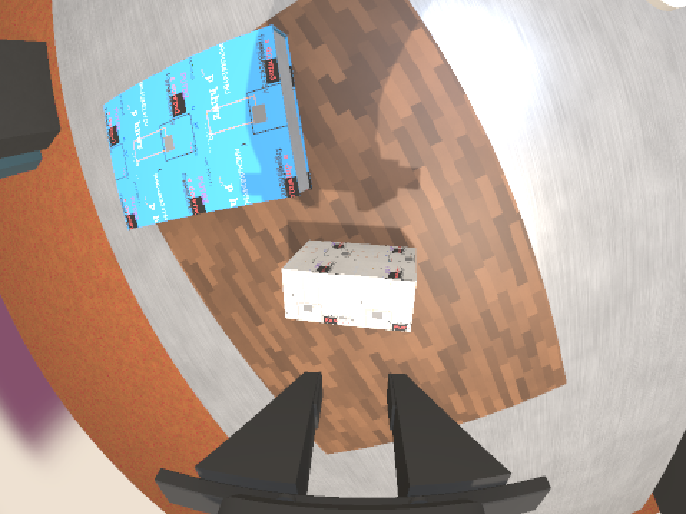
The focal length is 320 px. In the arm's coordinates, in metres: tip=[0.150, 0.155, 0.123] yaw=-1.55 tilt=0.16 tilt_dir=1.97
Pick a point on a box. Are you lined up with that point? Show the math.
Box: pixel (351, 285)
Spot straight below the gripper: (378, 287)
Offset right in the picture ≈ -0.018 m
Offset up in the picture ≈ -0.001 m
Picture right, in the arm's axes = (cos(yaw), sin(yaw)) = (cos(-1.55), sin(-1.55)) = (0.021, -1.000)
Picture up, in the arm's axes = (-sin(yaw), cos(yaw)) = (1.000, 0.021)
Move = offset right × picture right + offset up × picture up = -0.018 × (0.021, -1.000) + (-0.001) × (1.000, 0.021) = (-0.001, 0.018) m
Target = tip + move = (0.150, 0.155) + (-0.001, 0.018) = (0.149, 0.173) m
Length of the move = √((-0.001)² + 0.018²) = 0.018 m
Lined up (within 0.02 m)? 0.018 < 0.02, so yes
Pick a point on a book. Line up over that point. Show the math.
Book: pixel (209, 132)
Spot straight below the gripper: (378, 287)
Offset right in the picture ≈ -0.147 m
Offset up in the picture ≈ 0.109 m
Picture right, in the arm's axes = (cos(yaw), sin(yaw)) = (cos(-1.55), sin(-1.55)) = (0.021, -1.000)
Picture up, in the arm's axes = (-sin(yaw), cos(yaw)) = (1.000, 0.021)
Move = offset right × picture right + offset up × picture up = -0.147 × (0.021, -1.000) + 0.109 × (1.000, 0.021) = (0.106, 0.149) m
Target = tip + move = (0.150, 0.155) + (0.106, 0.149) = (0.256, 0.304) m
Length of the move = √(0.106² + 0.149²) = 0.183 m
Lined up to begin with (within 0.02 m)? 0.183 ≥ 0.02, so no
